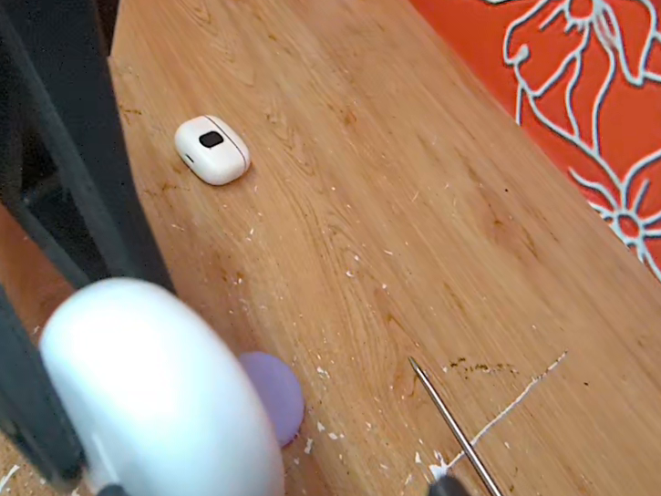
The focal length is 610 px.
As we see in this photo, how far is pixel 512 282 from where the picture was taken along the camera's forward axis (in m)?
0.522

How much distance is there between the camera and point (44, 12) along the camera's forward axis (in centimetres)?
10.9

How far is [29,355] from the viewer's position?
9.7cm

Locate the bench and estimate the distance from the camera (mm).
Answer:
(373, 86), 614 mm

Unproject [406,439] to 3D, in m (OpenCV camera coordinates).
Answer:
(0.042, 0.102, 0.382)

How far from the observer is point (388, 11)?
742 mm

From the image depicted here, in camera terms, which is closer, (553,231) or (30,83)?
(30,83)

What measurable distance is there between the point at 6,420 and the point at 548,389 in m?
0.418

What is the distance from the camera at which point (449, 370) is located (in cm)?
43.1

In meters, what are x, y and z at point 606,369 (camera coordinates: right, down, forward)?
(0.211, 0.084, 0.509)

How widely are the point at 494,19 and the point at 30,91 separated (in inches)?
28.26

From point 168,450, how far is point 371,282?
363mm

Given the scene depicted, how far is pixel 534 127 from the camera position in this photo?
0.727m

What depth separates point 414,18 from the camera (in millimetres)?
766

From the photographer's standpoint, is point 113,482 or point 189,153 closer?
point 113,482

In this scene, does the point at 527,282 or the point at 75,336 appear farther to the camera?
the point at 527,282

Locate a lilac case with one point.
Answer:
[277,391]

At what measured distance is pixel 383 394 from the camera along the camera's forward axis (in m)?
0.394

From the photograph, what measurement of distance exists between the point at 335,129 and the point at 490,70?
306 mm
